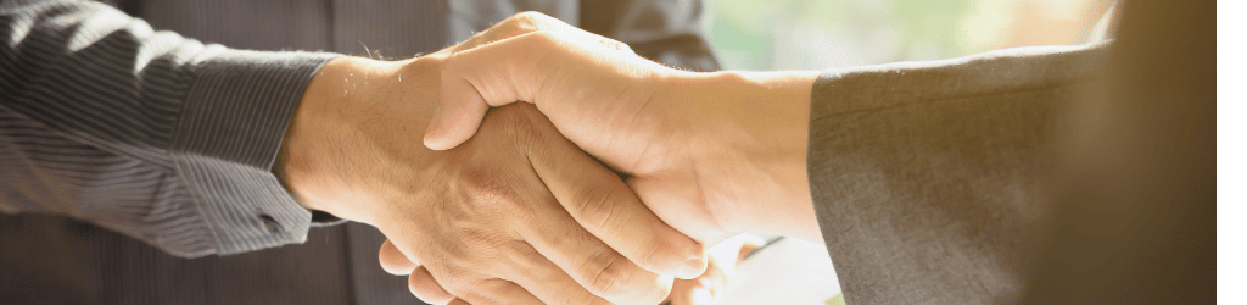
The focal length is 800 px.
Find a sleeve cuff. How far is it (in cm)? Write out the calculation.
Location: (244, 145)
Edges: (241, 250), (246, 53)
Apparent size = sqrt((246 - 241)^2 + (250 - 53)^2) = 197 px
Real size: about 8.0 cm
Distance from the camera = focal length * real size / apparent size = 800 * 8.0 / 197 = 32.5 cm
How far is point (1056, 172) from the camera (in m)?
0.206
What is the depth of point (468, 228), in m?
0.322
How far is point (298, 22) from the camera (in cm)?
42.9
